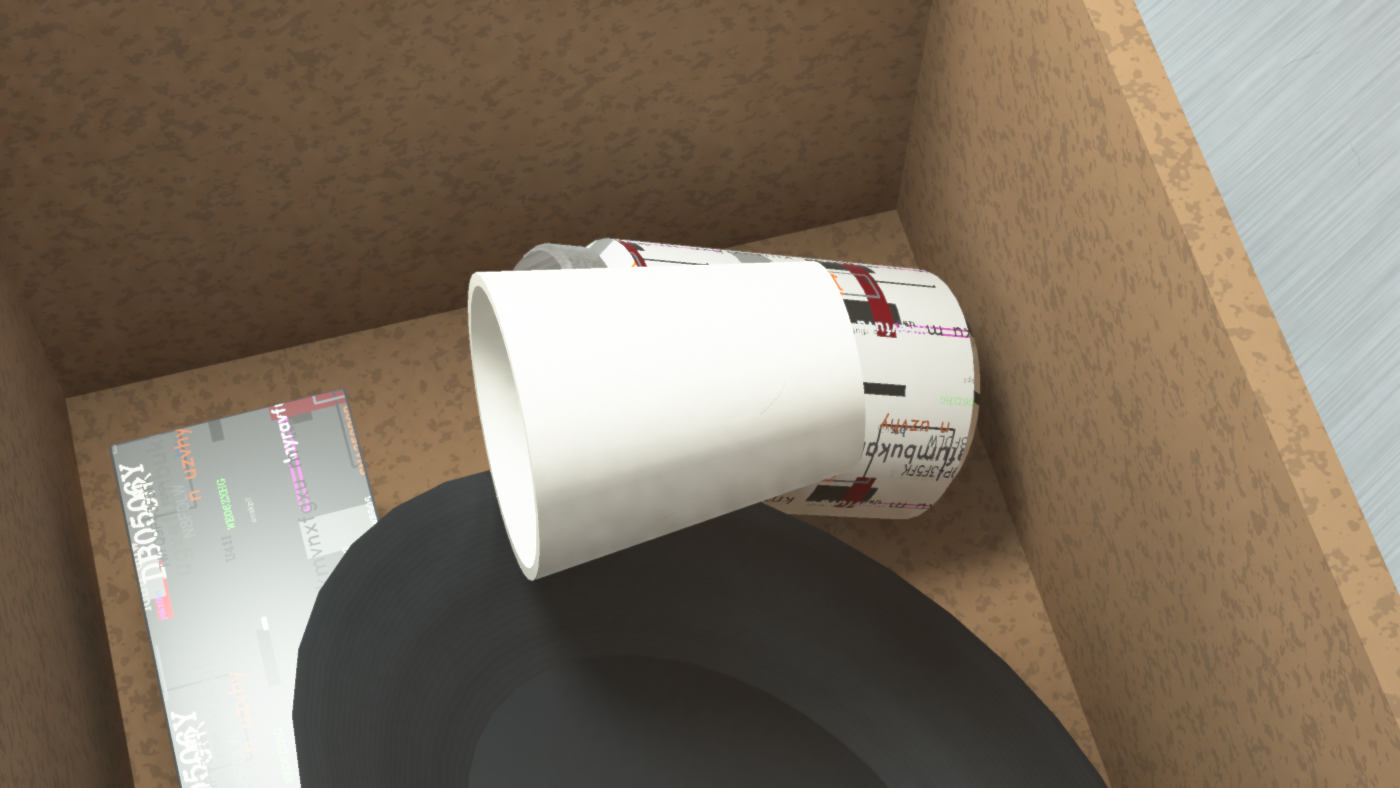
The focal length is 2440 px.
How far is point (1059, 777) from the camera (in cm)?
62.9
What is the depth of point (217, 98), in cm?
66.1
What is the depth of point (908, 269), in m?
0.731
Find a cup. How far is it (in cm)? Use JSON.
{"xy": [657, 398], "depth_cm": 54.9}
